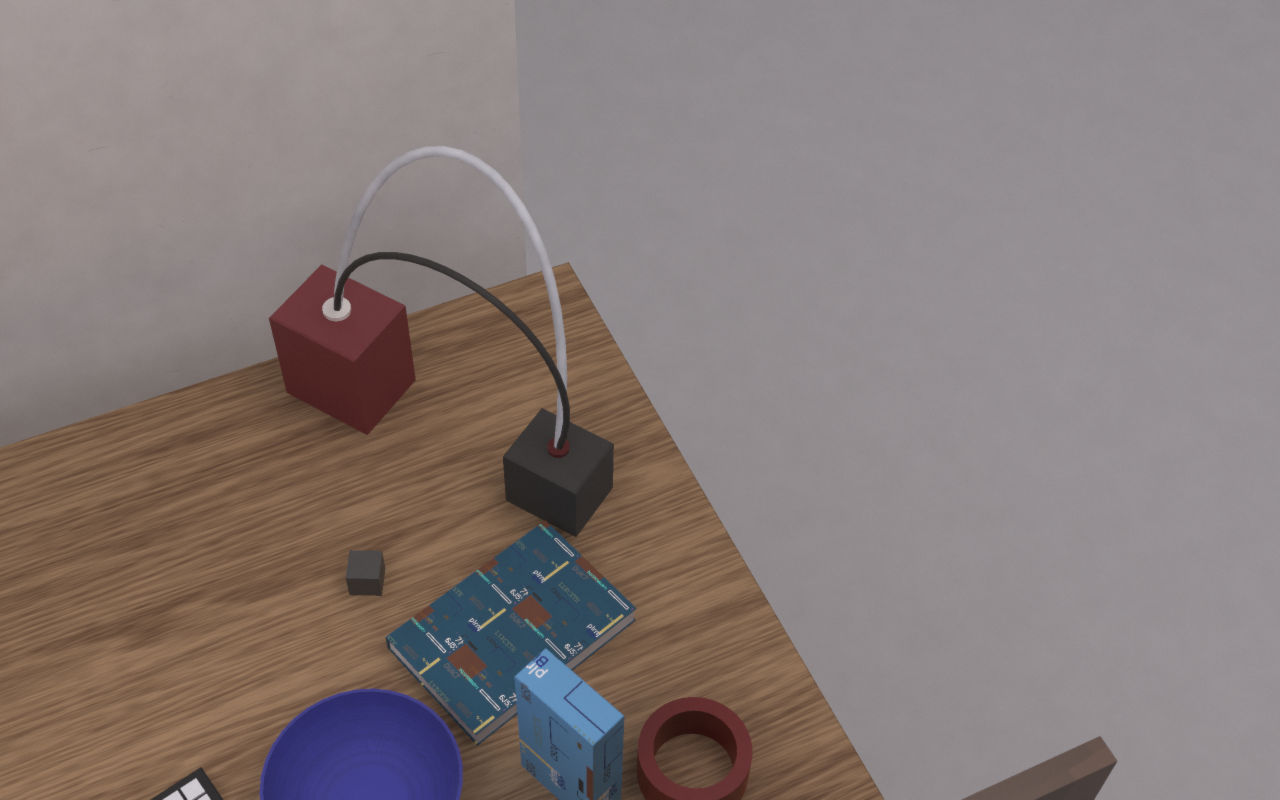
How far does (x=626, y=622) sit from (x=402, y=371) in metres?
0.375

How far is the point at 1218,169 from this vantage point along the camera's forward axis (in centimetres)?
291.0

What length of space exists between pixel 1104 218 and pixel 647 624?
1568 millimetres

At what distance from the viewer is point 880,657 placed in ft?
7.522

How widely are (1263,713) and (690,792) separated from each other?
1163 mm

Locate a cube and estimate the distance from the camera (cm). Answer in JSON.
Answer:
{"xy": [365, 573], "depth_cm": 158.5}

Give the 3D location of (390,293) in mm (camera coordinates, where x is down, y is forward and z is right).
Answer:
(-135, 2047, -316)

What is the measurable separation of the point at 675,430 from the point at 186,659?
1.104 metres

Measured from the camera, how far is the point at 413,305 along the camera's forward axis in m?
2.083

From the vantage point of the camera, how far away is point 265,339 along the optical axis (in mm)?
2010

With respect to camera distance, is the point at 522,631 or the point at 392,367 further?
the point at 392,367

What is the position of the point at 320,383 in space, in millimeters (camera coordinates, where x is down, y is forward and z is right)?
(-17, 1697, -335)

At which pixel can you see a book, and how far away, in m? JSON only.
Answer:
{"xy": [509, 628], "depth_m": 1.562}

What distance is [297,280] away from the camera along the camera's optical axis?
195.7 cm

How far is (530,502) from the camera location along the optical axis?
5.418ft

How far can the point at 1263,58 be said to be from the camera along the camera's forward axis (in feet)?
10.164

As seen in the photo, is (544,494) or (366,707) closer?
(366,707)

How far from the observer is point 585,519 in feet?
5.425

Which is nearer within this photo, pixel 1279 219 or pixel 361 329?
pixel 361 329
